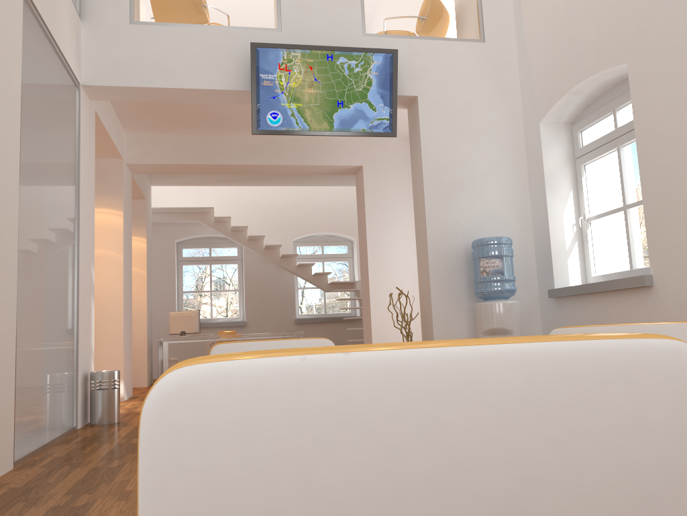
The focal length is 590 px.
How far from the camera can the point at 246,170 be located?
8.31m

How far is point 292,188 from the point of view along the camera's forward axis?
478 inches

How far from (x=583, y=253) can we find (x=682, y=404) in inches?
201

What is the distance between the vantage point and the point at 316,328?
38.9ft

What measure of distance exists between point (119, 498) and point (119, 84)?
393cm

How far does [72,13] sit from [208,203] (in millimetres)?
6772

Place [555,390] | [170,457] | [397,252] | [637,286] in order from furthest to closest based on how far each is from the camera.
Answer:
[397,252]
[637,286]
[555,390]
[170,457]

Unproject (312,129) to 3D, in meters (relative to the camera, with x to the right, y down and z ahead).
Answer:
(-0.29, -1.21, 5.60)

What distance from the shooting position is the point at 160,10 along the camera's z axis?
557 cm

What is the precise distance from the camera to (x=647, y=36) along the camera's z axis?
170 inches

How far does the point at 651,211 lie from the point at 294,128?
3093 mm

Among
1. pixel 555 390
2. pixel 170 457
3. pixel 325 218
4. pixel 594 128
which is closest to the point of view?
pixel 170 457

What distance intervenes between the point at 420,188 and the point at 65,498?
4.18m

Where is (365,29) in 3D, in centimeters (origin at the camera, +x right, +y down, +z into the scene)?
(22, -227, 593)

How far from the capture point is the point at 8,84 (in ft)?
11.5

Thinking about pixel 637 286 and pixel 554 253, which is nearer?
pixel 637 286

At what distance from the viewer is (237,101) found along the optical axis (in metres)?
5.84

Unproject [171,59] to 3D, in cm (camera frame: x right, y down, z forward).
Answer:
(-159, -183, 550)

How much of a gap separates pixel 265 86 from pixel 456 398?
499 centimetres

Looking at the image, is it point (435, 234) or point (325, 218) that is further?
point (325, 218)

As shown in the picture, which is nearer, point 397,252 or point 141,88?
point 141,88

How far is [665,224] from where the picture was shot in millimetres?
4182

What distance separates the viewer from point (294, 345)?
14.0 ft
